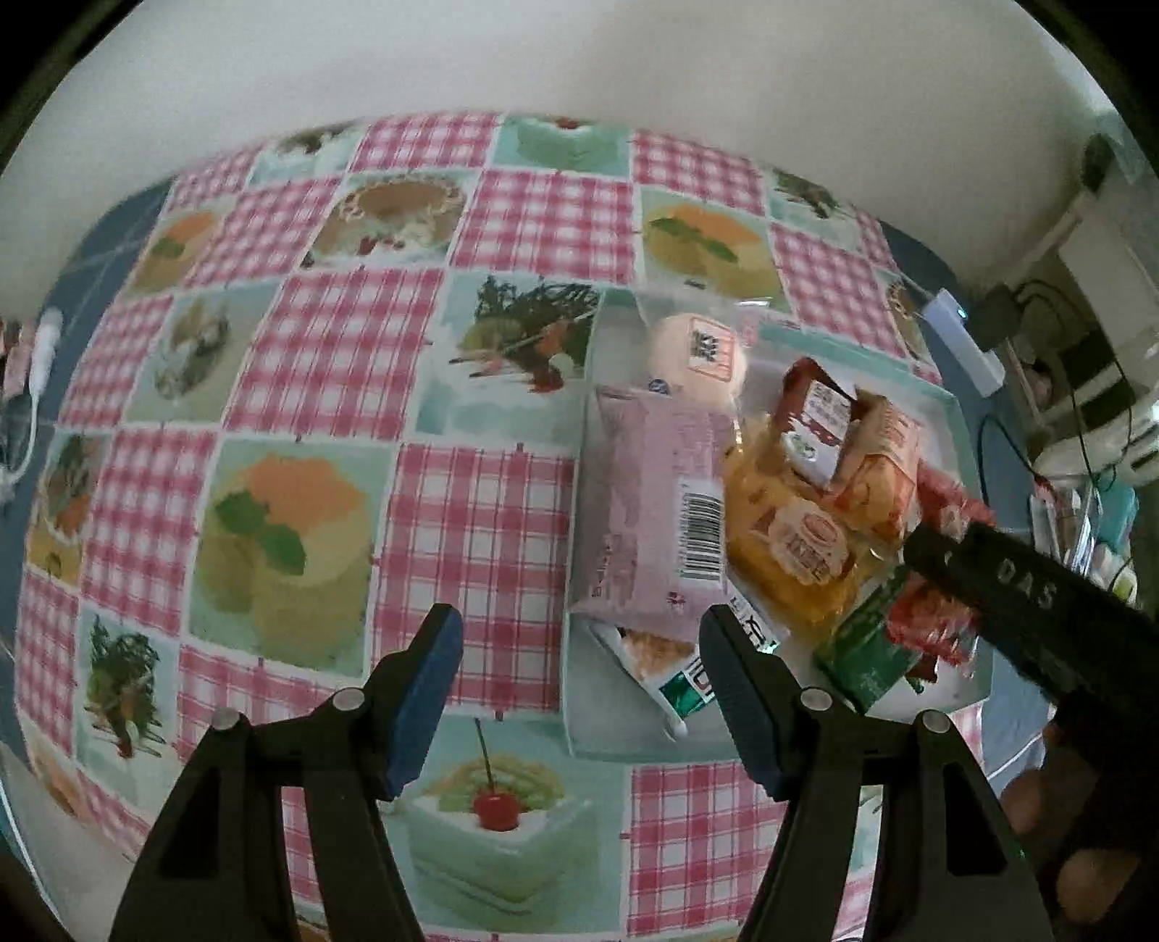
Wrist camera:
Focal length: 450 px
The physical width of the pink snack packet at (653, 574) comes out to 6 cm.
The span of the pink snack packet at (653, 574) along its longest direction is 10 cm.
The pink snack packet at (653, 574) has a depth from the camera of 15 cm.
